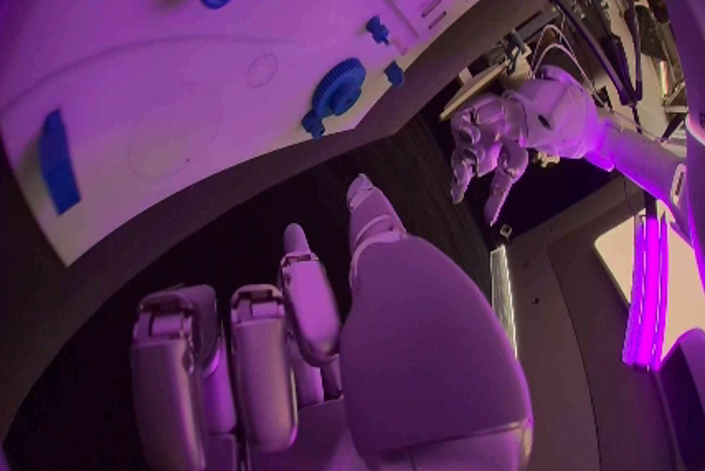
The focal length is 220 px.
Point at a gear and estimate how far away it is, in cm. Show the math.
Pixel: (337, 95)
Edge pixels: (317, 114), (362, 68)
Apparent size = sqrt((362 - 317)^2 + (114 - 68)^2) = 64 px
Real size ≈ 5.6 cm
Depth = focal length * real size / apparent size = 220 * 5.6 / 64 = 19.2 cm
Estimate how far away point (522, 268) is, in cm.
212.8
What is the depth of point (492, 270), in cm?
249.3
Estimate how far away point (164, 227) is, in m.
0.159
